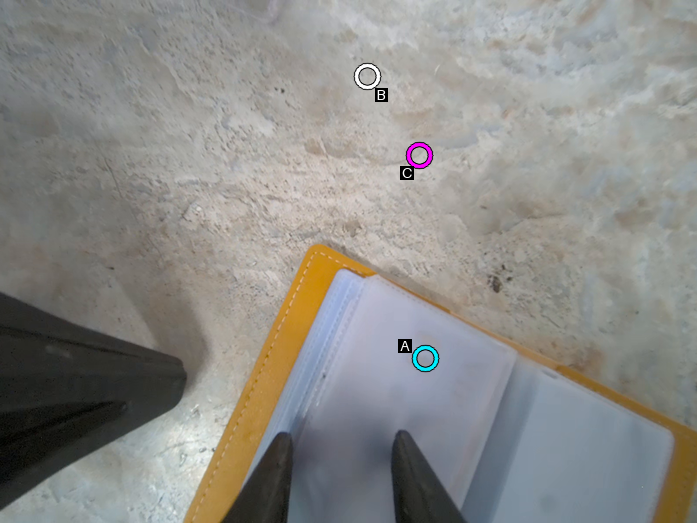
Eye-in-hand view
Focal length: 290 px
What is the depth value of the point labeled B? Around 130 mm.
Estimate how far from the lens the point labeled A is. Around 95 mm.
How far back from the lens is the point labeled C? Around 126 mm.
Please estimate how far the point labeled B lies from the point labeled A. Around 110 mm.
